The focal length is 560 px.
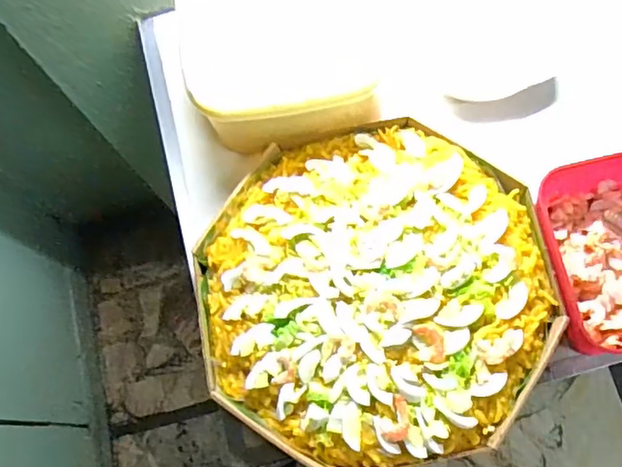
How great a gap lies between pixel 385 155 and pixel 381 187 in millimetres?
36

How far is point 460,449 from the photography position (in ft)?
1.63

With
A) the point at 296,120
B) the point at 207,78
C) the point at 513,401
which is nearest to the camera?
the point at 513,401

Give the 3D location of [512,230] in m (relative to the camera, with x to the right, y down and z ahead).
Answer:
(0.210, -0.001, 0.559)

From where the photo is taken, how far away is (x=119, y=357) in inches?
54.10

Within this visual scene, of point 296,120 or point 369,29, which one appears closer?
point 296,120

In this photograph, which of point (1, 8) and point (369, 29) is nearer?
point (1, 8)

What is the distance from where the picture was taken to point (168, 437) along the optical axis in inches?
50.56

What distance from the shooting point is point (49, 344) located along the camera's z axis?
1176 mm

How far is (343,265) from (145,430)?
37.53 inches

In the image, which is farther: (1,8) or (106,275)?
(106,275)

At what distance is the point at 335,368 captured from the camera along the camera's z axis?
0.52 meters

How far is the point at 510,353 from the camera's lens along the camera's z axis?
50.7 centimetres

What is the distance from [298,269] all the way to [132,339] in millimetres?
953

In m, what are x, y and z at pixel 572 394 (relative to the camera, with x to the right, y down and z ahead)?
(0.597, 0.368, 1.171)

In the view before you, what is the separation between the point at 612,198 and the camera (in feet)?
1.92

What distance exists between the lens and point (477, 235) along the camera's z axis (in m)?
0.55

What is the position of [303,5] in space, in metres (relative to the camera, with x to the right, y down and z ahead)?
(-0.003, -0.310, 0.828)

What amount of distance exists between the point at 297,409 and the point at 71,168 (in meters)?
1.09

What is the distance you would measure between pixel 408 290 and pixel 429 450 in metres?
0.15

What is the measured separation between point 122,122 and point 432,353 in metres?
0.59

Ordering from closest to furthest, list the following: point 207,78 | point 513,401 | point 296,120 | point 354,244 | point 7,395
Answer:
point 513,401 < point 354,244 < point 296,120 < point 207,78 < point 7,395

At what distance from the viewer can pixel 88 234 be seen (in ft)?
4.86
